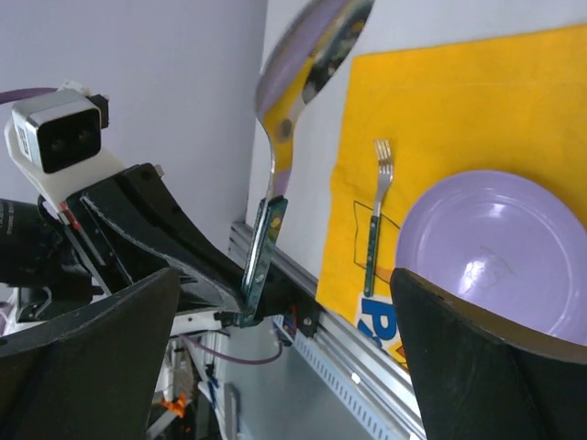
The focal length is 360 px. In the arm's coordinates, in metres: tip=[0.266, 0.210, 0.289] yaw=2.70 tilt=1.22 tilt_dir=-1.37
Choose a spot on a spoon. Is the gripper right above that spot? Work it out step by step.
Spoon: at (303, 64)
Where the gripper would land: (563, 246)
Offset right in the image: about 0.027 m (measured parallel to the ground, though from here the point appears left of the landing spot)
Offset up in the image: about 0.074 m
Image right, in the arm's axes = (cos(yaw), sin(yaw)) = (cos(2.70), sin(2.70)) = (-0.904, 0.427)
Image up, in the arm's axes = (-sin(yaw), cos(yaw)) = (-0.427, -0.904)
Move = offset right * image right + offset up * image up = 0.027 * (-0.904, 0.427) + 0.074 * (-0.427, -0.904) = (-0.056, -0.055) m
New position = tip + move = (0.266, 0.210) + (-0.056, -0.055) = (0.210, 0.155) m
Distance to move = sqrt((-0.056)^2 + (-0.055)^2) = 0.078 m
Lined up (within 0.02 m)? 0.078 >= 0.02, so no
